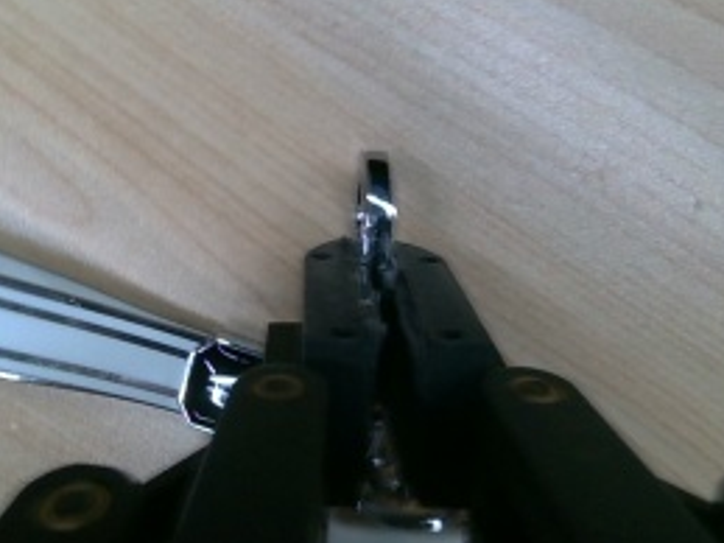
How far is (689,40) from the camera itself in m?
0.112

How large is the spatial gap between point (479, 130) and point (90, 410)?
0.286 feet

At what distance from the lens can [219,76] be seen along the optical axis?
0.106m

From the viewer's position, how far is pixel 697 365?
0.381 feet

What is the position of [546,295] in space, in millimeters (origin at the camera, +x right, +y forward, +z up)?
(33, 113, -4)

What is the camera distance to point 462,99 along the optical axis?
10.9 cm

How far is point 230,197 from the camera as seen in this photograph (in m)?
0.107

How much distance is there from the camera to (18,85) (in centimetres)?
10.3

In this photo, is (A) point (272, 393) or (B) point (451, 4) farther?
(B) point (451, 4)

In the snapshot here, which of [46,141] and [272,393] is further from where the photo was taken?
[46,141]

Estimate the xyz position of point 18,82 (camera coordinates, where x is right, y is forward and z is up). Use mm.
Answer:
(-61, 103, 34)

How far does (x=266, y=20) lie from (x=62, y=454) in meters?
0.087

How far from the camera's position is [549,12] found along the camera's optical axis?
0.110 m

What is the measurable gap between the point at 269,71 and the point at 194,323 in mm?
47

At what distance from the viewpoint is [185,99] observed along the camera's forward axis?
106 mm

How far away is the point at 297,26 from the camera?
106 millimetres

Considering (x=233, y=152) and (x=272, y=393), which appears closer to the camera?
(x=272, y=393)

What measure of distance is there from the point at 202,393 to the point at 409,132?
0.188ft

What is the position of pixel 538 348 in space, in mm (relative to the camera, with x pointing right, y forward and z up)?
(32, 114, -14)

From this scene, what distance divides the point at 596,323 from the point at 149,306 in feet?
0.267
